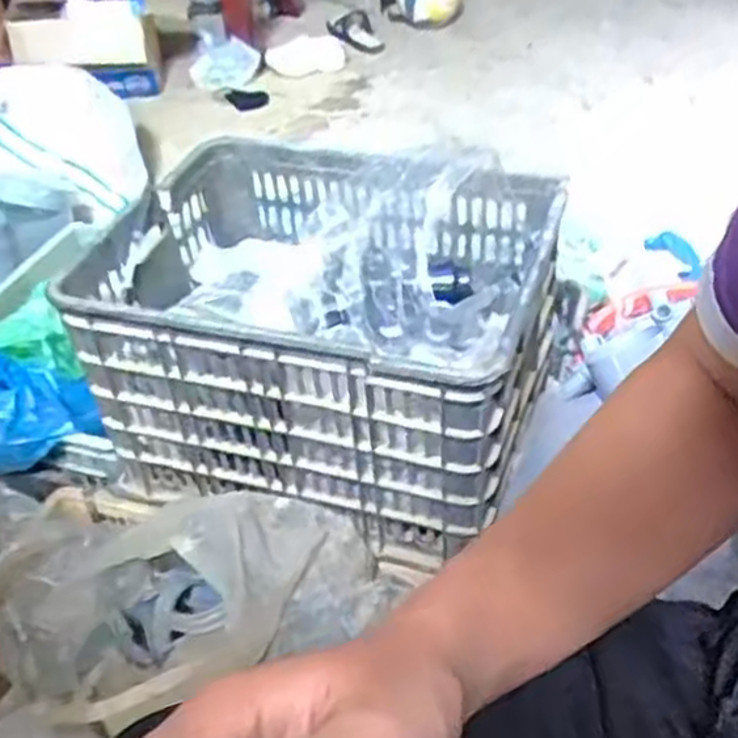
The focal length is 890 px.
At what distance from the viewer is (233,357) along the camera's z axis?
2.769 feet

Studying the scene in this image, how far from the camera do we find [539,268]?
87.8 cm

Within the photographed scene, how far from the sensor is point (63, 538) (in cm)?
98.0

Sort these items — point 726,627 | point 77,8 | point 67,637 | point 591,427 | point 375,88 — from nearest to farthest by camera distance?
1. point 591,427
2. point 726,627
3. point 67,637
4. point 77,8
5. point 375,88

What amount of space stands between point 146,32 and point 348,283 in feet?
6.657

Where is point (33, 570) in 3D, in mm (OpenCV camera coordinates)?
(-357, 215, 954)

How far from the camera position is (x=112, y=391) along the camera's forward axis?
3.035ft

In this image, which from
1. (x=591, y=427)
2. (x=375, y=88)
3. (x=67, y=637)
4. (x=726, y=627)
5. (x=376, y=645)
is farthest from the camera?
(x=375, y=88)

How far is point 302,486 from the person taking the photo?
3.000 ft

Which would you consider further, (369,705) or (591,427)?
(591,427)

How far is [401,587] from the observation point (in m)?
0.876

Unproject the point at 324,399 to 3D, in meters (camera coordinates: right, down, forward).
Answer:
(-0.041, 0.028, 0.823)

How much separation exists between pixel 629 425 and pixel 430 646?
16.3cm

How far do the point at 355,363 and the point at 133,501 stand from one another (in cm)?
40.0

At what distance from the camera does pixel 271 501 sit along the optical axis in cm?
89.0

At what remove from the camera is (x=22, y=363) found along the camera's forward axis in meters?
1.183

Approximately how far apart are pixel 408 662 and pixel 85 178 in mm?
1822

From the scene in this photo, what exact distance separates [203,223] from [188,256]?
0.147 ft

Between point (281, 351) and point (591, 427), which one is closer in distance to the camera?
point (591, 427)

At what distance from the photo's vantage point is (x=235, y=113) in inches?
111.15

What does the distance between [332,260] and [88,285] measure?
9.95 inches

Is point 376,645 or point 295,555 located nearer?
point 376,645

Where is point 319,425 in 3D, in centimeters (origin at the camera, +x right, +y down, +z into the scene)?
(-4.7, 5.4, 85.2)
